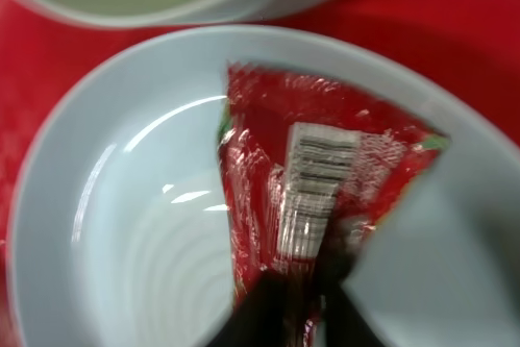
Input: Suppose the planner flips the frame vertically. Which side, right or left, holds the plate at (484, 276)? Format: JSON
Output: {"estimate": "right"}
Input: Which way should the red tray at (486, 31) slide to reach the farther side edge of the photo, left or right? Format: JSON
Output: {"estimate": "left"}
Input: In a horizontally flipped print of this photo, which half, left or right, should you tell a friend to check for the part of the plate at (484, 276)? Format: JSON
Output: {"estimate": "left"}
